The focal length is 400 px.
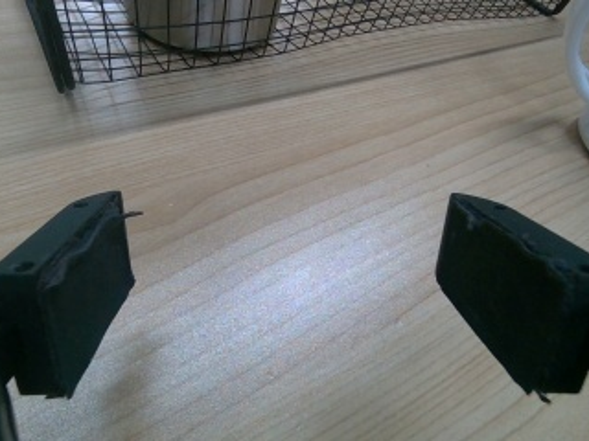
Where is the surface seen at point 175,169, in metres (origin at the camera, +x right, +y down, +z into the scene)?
(-0.050, -0.021, 0.164)

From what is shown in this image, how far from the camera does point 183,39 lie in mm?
199

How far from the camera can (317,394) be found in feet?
0.41

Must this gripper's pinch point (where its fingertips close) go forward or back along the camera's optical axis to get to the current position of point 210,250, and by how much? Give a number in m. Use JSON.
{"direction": "forward", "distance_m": 0.039}

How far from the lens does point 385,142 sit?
0.20 m

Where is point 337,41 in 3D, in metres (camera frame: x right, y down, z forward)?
(0.026, -0.110, 0.247)

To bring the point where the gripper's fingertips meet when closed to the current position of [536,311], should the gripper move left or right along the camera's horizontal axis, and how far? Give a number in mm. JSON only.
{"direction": "right", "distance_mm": 48}

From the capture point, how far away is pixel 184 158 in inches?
6.62

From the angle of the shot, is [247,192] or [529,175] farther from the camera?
[529,175]

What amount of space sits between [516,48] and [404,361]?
253 mm

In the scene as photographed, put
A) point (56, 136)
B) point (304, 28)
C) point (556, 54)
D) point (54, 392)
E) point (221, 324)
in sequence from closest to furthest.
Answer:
point (54, 392), point (221, 324), point (56, 136), point (304, 28), point (556, 54)

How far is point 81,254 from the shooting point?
0.245ft

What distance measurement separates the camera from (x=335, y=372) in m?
0.13

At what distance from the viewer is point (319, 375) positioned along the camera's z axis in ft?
0.42

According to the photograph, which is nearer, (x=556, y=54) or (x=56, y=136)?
(x=56, y=136)

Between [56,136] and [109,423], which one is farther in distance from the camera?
[56,136]

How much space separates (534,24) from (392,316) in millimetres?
291

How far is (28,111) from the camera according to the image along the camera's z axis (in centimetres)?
16.4

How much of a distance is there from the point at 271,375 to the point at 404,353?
1.86 inches

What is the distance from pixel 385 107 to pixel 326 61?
45mm

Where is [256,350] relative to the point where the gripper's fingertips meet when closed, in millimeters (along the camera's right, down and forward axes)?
(-8, 47, 22)

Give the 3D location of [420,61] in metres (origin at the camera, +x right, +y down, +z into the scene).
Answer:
(0.077, -0.098, 0.253)

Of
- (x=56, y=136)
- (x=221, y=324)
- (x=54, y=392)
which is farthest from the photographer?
(x=56, y=136)

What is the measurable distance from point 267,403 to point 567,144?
21.9cm

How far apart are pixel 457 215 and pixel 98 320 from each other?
8.5cm

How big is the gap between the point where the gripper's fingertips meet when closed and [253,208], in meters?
0.06

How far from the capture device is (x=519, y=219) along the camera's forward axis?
0.09 metres
